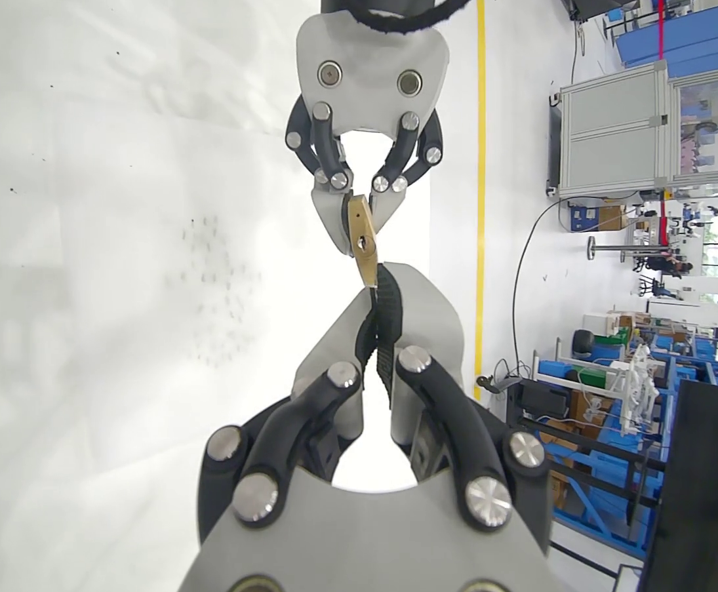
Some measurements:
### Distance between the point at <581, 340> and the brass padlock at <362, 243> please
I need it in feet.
Estimated: 14.0 feet.

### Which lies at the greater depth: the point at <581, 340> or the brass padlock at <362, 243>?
The point at <581, 340> is the more distant one.

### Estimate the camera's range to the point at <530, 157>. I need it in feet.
Around 8.3 feet.

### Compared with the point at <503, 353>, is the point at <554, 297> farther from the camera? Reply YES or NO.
YES

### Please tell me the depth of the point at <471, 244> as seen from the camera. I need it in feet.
Roughly 6.6 feet from the viewpoint.

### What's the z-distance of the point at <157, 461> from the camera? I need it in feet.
It's about 0.9 feet away.

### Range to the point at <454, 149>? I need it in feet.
I'd estimate 6.0 feet.

